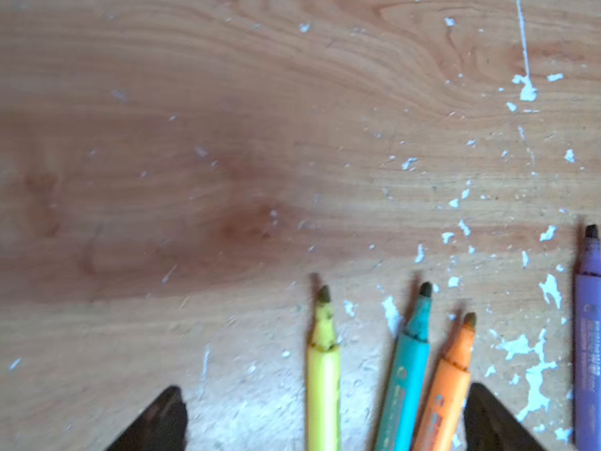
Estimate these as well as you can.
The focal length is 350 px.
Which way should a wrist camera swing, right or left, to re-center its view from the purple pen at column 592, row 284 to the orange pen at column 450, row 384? left
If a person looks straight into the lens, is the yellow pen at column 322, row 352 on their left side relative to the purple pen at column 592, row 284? no
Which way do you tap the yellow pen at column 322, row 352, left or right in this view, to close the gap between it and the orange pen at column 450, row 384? right
